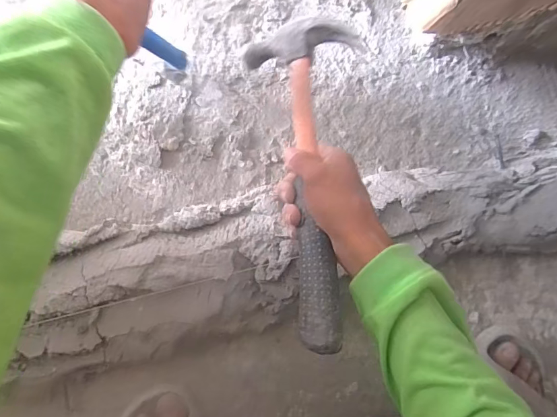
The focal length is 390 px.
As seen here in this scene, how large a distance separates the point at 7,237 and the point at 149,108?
0.309m

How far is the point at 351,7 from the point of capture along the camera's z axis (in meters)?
0.512

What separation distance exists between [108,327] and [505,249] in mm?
491

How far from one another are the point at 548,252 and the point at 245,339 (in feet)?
1.367

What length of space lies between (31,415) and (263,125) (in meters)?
0.433

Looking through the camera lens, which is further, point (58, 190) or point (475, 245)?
point (475, 245)

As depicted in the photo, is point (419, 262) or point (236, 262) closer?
point (419, 262)

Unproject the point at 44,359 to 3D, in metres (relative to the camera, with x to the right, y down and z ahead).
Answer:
(-0.256, 0.166, 0.427)

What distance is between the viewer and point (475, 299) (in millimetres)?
515

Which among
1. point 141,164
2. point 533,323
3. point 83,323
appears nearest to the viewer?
point 83,323

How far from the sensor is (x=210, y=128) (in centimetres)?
48.5

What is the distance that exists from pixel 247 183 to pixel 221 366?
22.4 cm

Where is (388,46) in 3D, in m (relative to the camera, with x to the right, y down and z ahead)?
(0.146, -0.215, 0.518)

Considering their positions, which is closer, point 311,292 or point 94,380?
point 311,292

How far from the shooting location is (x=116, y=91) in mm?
477

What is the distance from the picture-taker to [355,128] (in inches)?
20.01

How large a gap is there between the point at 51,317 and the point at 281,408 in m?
0.287

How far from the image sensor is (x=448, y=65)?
20.61 inches

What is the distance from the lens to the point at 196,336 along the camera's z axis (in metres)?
0.446

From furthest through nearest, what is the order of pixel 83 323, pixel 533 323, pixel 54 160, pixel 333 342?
pixel 533 323, pixel 83 323, pixel 333 342, pixel 54 160

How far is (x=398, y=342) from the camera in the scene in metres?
0.291

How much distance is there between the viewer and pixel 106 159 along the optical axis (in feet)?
1.538

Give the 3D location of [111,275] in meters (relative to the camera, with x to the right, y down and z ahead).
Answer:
(-0.184, 0.074, 0.430)
